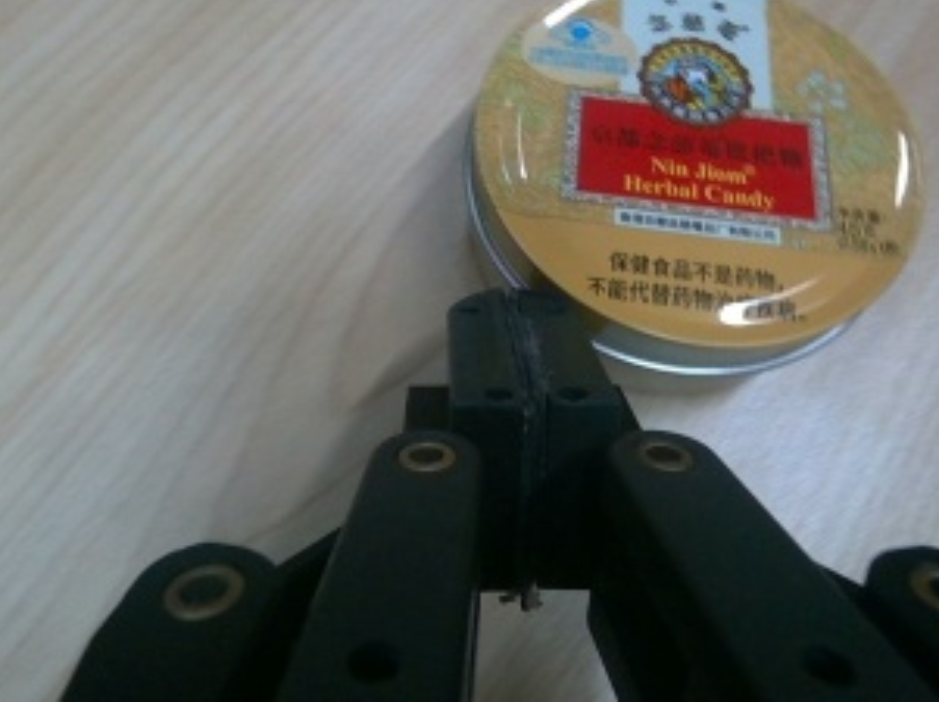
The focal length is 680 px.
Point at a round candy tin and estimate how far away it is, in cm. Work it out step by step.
Location: (694, 170)
Opposite edges: (509, 39), (872, 302)
Apparent size = √((872 - 509)² + (302 - 39)²) = 448 px
Actual size ≈ 6.9 cm
Distance from the camera = focal length × actual size / apparent size = 680 × 6.9 / 448 = 10.5 cm
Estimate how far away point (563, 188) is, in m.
0.102
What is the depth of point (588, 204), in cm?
10.1
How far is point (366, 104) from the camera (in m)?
0.136
